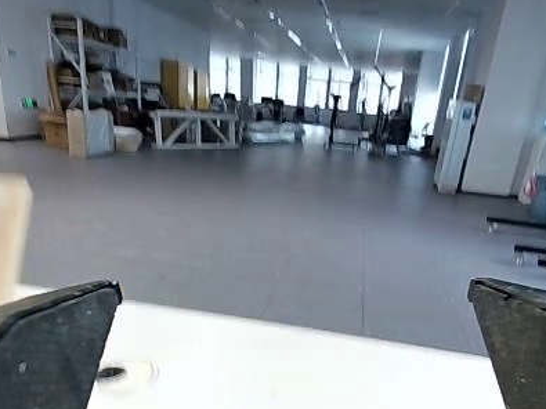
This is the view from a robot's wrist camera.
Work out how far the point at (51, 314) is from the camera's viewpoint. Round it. 7 centimeters
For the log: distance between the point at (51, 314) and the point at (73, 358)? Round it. 1 centimeter
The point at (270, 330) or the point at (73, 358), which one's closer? The point at (73, 358)
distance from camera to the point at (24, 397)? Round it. 6 centimeters
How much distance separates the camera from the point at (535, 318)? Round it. 7 centimeters
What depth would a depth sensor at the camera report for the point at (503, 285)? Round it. 9 centimeters
